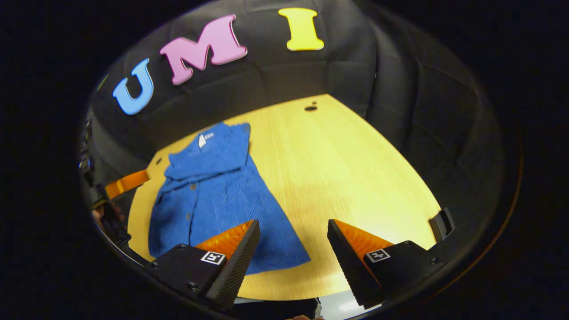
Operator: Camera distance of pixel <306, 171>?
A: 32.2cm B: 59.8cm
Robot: A
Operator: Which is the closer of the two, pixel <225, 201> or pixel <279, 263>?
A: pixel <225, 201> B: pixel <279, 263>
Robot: B
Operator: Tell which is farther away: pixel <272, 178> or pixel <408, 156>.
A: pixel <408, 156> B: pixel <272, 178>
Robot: A
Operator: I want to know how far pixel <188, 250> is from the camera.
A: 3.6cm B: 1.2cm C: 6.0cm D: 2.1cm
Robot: C
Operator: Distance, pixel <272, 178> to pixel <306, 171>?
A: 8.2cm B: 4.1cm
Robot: A
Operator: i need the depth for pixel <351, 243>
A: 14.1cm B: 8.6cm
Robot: B
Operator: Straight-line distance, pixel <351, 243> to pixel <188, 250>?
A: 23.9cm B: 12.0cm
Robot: B
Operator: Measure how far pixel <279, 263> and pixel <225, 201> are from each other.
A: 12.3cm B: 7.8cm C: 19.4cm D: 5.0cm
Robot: C
